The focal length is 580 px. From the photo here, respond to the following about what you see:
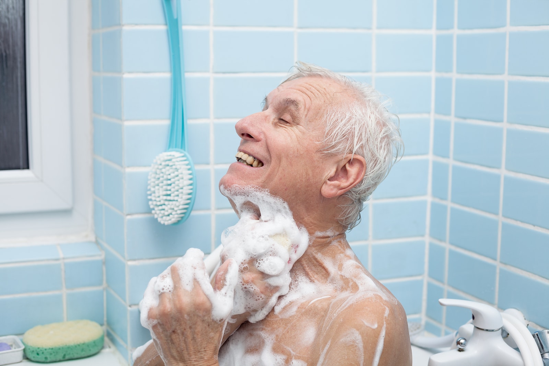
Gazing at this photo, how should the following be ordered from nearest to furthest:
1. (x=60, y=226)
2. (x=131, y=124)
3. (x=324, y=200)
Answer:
(x=324, y=200) → (x=131, y=124) → (x=60, y=226)

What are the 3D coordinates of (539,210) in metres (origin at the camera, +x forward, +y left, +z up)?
(1.36, -0.62, -0.06)

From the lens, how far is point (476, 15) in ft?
5.00

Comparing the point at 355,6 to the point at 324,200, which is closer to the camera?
the point at 324,200

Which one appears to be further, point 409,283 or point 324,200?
point 409,283

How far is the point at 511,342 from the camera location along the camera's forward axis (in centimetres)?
133

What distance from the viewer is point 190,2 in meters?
1.42

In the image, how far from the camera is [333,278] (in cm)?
114

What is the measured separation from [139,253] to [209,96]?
1.41 ft

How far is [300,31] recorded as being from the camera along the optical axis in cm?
154

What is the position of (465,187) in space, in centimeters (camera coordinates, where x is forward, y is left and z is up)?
(159, -52, -1)

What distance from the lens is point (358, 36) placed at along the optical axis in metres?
1.61

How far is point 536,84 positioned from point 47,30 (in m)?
1.31

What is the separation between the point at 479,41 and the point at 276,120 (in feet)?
2.29

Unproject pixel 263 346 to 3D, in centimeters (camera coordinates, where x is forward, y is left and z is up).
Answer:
(112, 2, -31)

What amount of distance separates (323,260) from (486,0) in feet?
2.73

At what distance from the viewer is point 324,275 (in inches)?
45.7

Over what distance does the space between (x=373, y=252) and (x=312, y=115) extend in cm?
71

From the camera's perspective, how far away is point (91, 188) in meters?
1.77

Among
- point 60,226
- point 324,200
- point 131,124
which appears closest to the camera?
point 324,200

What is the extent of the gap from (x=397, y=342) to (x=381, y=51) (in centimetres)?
90

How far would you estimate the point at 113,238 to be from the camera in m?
1.57

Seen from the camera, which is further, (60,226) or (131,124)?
(60,226)
